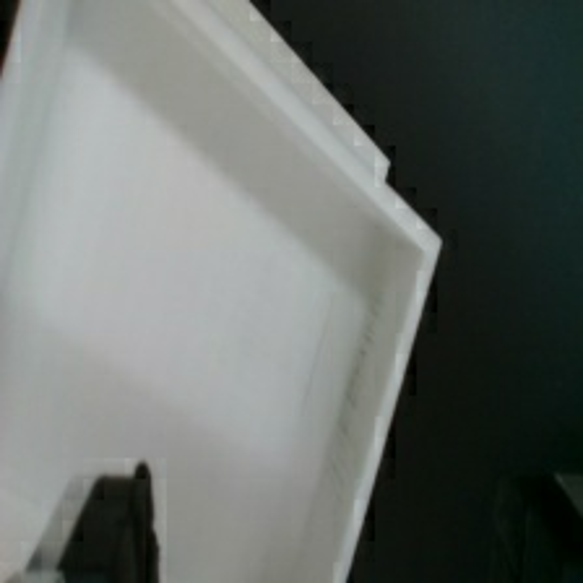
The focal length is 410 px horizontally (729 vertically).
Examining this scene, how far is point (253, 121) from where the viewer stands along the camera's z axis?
19.2cm

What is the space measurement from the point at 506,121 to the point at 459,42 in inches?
1.63

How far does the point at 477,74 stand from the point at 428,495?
14.5 cm

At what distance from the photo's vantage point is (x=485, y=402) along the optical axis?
261 millimetres

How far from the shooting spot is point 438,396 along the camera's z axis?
0.252 m

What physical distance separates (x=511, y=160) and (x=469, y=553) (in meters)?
0.143

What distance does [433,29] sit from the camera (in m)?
0.226

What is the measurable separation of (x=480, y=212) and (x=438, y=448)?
8.5 cm

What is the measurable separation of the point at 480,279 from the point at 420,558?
0.344ft

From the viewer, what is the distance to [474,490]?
0.265m

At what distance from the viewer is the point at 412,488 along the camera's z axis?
0.833 feet

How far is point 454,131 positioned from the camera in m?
0.235

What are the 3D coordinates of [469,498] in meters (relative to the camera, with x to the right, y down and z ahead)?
(0.112, 0.076, 0.265)

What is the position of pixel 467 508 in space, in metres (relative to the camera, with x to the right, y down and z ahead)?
(0.110, 0.080, 0.266)

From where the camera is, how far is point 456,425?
257 millimetres

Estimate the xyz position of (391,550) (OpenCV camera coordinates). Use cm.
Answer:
(5.9, 9.2, 25.5)

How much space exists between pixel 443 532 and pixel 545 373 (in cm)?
8.9

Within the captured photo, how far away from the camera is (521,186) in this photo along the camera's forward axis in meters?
0.251
